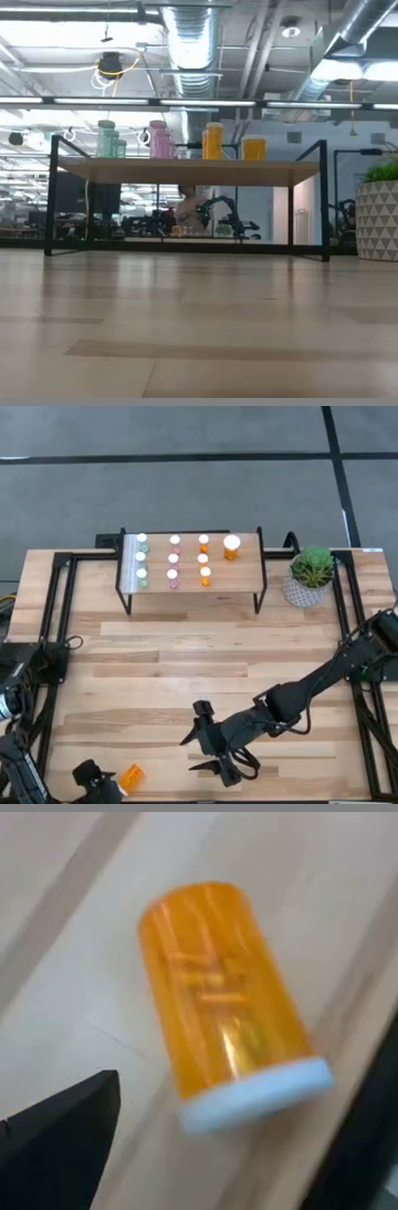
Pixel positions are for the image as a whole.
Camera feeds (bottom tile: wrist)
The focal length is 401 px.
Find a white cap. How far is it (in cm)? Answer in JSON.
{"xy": [256, 1094], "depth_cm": 9.8}
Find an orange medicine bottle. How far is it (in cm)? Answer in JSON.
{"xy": [226, 1002], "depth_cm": 10.7}
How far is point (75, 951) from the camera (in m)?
0.16
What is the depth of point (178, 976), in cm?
11.3
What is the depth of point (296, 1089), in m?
0.10
